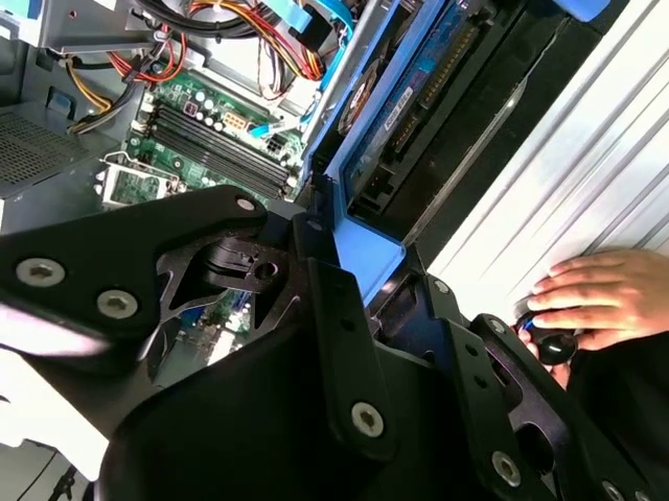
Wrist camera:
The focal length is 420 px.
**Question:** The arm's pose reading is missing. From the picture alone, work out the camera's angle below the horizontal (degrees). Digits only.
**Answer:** 62

